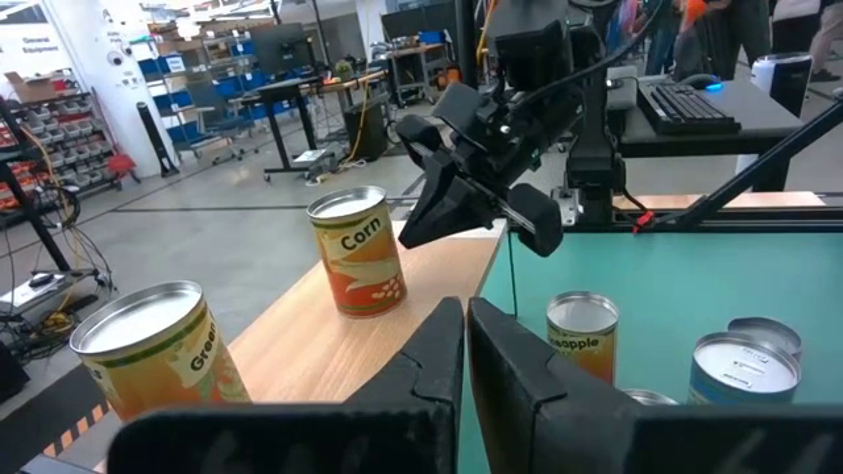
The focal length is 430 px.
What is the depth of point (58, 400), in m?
1.863
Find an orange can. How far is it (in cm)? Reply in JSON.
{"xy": [584, 314], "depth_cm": 40.7}
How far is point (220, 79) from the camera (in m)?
5.176
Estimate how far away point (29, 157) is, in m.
2.398
